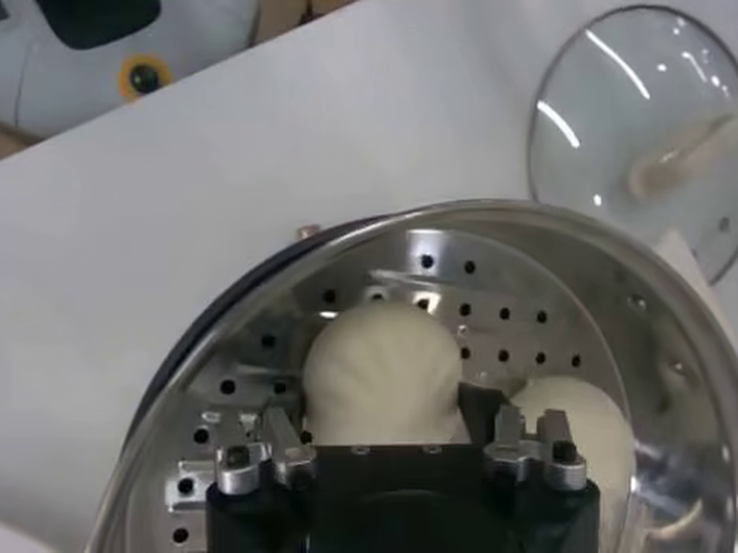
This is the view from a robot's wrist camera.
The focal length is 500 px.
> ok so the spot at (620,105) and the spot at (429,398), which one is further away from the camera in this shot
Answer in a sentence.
Seen from the camera, of the spot at (620,105) and the spot at (429,398) the further one is the spot at (620,105).
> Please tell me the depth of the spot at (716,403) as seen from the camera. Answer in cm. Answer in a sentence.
Along the camera's viewing axis, the spot at (716,403) is 24.0 cm out.
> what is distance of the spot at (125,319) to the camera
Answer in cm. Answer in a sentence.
The camera depth at the spot at (125,319) is 34.5 cm.
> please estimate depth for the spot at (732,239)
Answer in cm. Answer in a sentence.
The distance from the camera to the spot at (732,239) is 52.4 cm.
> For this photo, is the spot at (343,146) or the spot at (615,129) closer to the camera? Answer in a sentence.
Checking the spot at (343,146) against the spot at (615,129), the one with less depth is the spot at (343,146).
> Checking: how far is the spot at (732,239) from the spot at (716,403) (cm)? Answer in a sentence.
The vector from the spot at (732,239) to the spot at (716,403) has a length of 37.0 cm.
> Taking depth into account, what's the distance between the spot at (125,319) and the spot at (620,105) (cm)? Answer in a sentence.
The spot at (125,319) and the spot at (620,105) sit about 47.3 cm from each other.
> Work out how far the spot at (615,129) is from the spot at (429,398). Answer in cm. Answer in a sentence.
A string stretched from the spot at (615,129) to the spot at (429,398) would measure 37.6 cm.
